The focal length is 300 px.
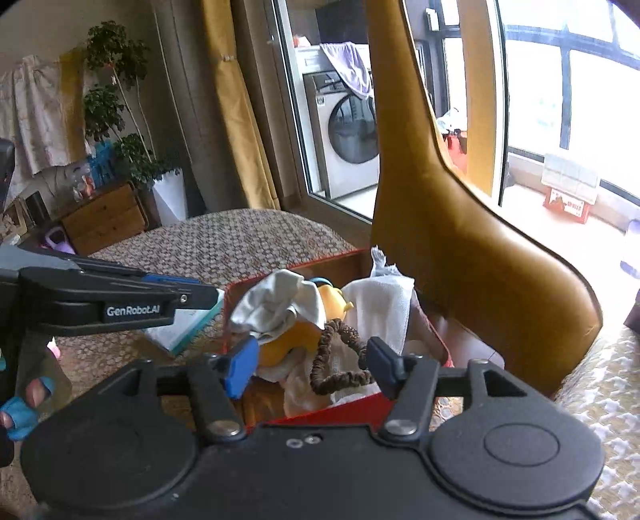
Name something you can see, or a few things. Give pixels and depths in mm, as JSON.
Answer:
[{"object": "brown scrunchie", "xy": [318, 360], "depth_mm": 229}, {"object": "white towel", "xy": [384, 304], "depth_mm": 252}, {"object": "yellow plush toy", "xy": [296, 340], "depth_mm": 252}, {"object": "grey-white cloth", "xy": [276, 300], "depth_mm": 267}]

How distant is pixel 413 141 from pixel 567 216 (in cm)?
159.0

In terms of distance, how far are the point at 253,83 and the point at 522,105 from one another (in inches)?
70.67

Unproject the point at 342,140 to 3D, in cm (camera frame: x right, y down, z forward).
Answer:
(16.0, -80.0, 165.9)

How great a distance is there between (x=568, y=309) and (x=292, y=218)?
0.546 meters

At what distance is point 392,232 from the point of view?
0.711 metres

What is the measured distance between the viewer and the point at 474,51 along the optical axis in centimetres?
49.8

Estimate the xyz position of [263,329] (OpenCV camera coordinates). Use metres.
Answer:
(-0.047, 0.050, 0.259)

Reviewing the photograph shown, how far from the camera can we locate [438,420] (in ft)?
0.724

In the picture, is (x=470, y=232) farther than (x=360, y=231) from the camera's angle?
No

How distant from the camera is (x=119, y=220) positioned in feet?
4.810

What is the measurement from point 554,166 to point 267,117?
5.711 feet

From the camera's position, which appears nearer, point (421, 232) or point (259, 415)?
point (259, 415)

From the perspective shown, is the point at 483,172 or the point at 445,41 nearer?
the point at 483,172

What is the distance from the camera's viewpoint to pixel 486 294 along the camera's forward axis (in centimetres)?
49.4

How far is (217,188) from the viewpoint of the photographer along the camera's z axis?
1.684 metres

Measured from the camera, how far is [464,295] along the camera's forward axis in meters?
0.544

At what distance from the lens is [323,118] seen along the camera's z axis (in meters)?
1.531
